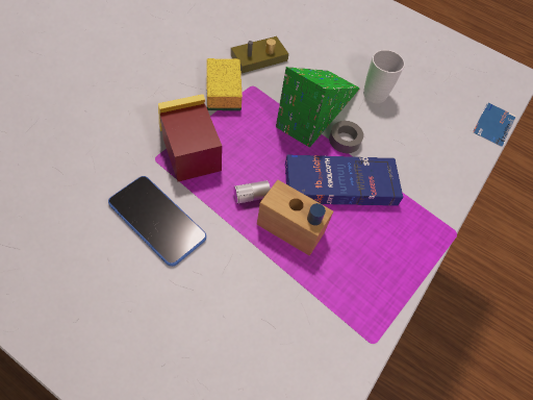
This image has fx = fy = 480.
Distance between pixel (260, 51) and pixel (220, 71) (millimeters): 104
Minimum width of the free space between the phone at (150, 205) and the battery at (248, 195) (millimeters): 64
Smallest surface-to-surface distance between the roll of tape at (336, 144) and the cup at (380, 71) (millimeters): 76
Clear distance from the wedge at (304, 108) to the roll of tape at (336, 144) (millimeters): 11
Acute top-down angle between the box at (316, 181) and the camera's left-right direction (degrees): 2
